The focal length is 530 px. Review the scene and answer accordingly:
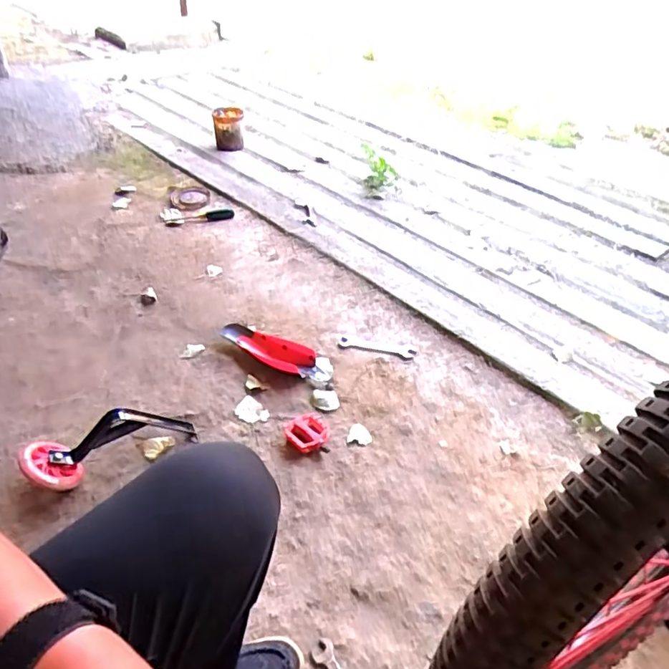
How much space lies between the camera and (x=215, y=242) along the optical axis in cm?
150.2

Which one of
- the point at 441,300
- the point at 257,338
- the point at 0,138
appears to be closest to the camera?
the point at 257,338

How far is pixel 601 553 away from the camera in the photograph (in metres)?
0.260

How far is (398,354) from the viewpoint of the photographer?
3.928ft

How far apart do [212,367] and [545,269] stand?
93.6cm

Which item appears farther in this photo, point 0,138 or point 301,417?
point 0,138

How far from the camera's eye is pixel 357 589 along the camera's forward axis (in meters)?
0.825

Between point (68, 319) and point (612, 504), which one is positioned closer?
point (612, 504)

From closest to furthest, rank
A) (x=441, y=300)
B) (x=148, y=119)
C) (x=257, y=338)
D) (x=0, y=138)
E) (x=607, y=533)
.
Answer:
(x=607, y=533) → (x=257, y=338) → (x=441, y=300) → (x=0, y=138) → (x=148, y=119)

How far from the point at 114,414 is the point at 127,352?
307 millimetres

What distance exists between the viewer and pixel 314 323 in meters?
1.276

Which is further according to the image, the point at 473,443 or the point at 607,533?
the point at 473,443

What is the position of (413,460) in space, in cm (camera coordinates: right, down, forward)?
(15.1, 24.0, 100.2)

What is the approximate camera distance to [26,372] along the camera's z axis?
112.0cm

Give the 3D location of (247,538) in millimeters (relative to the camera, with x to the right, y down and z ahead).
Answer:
(-68, 159, 408)

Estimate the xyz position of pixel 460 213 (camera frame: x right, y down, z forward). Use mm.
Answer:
(391, -375, 1633)

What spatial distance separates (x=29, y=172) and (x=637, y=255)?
2.014 meters

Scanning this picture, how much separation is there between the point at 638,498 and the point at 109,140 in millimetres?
2202

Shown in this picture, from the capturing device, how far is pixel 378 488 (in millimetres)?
953

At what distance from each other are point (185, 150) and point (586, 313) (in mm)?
1444

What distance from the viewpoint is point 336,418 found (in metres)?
1.067

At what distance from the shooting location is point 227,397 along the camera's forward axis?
1.093 meters

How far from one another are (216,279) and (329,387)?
500 millimetres
